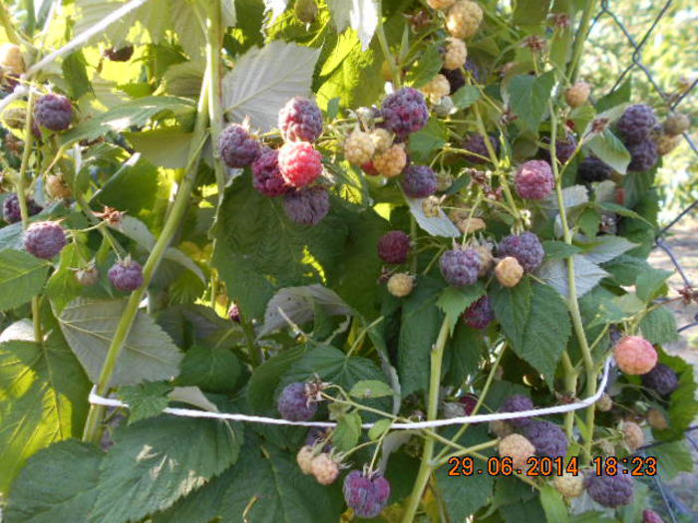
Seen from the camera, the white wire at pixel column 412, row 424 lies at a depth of 37.5 cm.
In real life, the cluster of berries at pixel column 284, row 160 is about 4.5 cm long.
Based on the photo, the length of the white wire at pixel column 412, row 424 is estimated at 20.4 cm.
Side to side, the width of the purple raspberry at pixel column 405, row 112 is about 1.9 cm.
